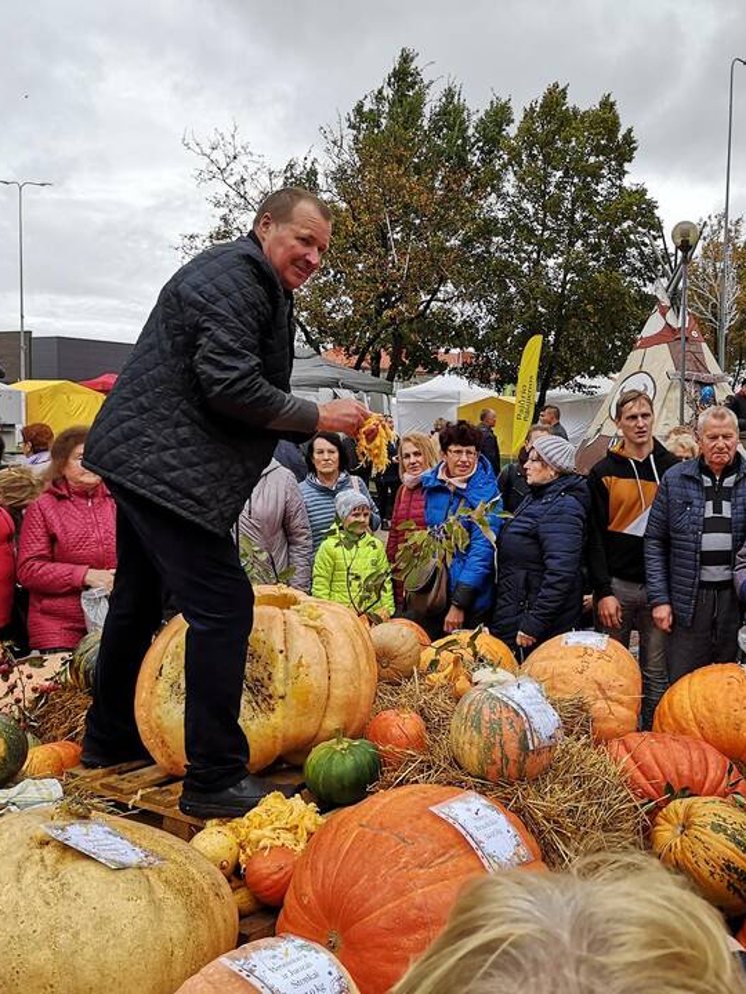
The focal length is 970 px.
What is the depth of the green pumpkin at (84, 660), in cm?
340.0
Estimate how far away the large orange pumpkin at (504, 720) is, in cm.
272.3
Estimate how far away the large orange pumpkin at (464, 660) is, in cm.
370.5
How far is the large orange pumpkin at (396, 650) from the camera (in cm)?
370.1
